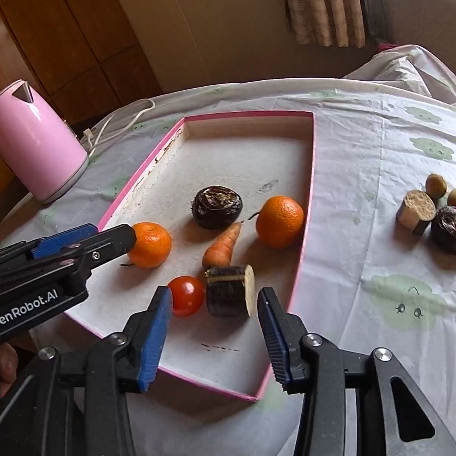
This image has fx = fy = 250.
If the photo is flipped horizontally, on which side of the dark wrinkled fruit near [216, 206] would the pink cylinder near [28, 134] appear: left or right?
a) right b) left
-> a
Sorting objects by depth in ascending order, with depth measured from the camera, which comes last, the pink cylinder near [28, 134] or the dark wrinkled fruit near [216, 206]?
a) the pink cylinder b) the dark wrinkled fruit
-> a
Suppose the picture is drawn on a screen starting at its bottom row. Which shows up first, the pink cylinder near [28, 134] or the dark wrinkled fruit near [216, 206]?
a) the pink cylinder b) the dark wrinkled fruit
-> b
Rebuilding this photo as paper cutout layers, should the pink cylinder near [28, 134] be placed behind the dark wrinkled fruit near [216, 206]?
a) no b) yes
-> b
